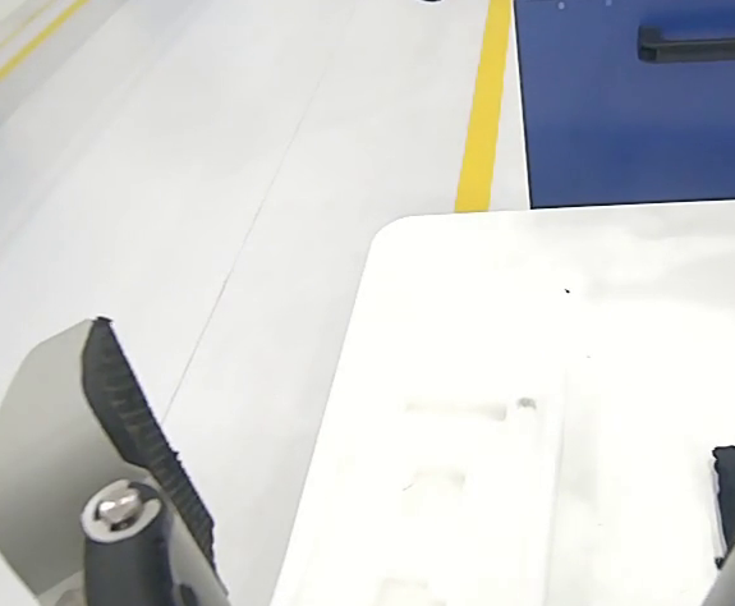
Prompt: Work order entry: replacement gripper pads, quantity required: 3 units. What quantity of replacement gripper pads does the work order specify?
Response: The work order specifies 3 units.

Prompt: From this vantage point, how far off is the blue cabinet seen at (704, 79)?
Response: 2.1 ft

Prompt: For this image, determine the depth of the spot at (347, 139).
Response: 7.0 ft

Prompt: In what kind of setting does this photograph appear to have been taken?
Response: An indoor workspace with floor markings

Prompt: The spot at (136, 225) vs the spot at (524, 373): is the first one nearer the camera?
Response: Nope

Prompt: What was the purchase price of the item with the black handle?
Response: The photo does not show what it cost, so the price cannot be determined.

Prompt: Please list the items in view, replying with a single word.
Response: Furniture

